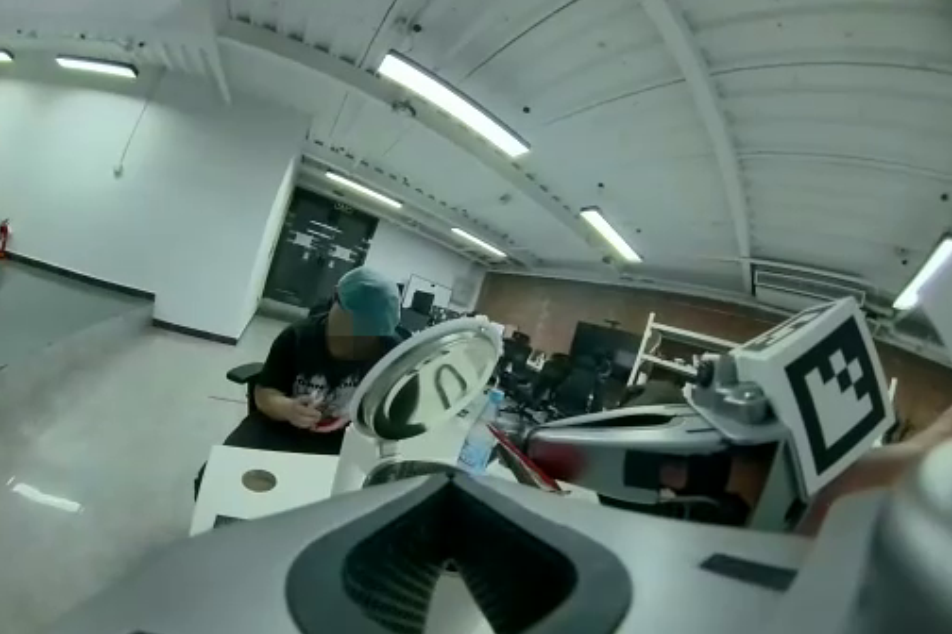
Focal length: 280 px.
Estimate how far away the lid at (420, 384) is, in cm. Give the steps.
Real size ~ 12.2 cm
Opposite edges: (360, 430), (495, 329)
Size in the image = sqrt((495 - 360)**2 + (430 - 329)**2) = 169 px
Distance = focal length * real size / size in the image = 280 * 12.2 / 169 = 20.2 cm
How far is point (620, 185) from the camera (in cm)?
240.0
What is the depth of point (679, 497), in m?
0.104
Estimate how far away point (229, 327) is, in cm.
289.6
